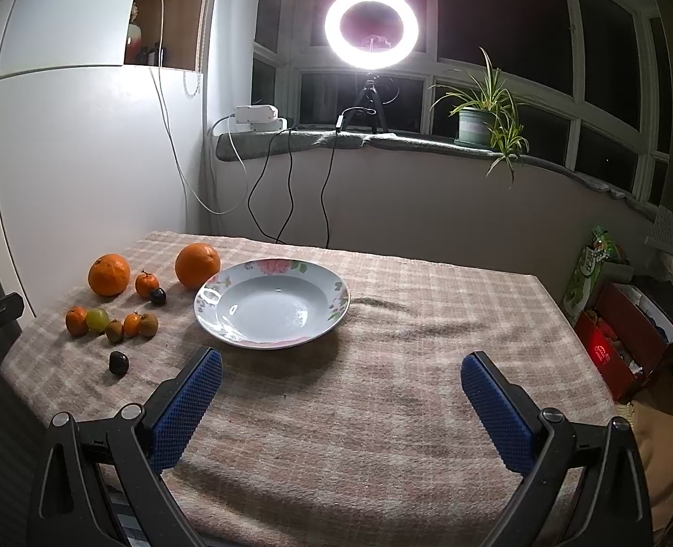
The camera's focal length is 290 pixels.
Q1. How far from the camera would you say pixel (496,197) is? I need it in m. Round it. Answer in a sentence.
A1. From the viewpoint of this photo, pixel (496,197) is 0.66 metres away.

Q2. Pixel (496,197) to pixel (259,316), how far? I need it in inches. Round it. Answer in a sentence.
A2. The distance from pixel (496,197) to pixel (259,316) is 26 inches.

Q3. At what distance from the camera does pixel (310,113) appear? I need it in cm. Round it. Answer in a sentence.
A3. Pixel (310,113) sits 137 centimetres from the camera.

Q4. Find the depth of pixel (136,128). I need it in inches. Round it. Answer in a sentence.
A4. From where the picture was taken, pixel (136,128) is about 18 inches away.

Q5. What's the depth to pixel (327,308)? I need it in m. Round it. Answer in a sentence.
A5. Pixel (327,308) appears at a camera distance of 0.33 metres.

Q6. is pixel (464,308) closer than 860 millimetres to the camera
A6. yes

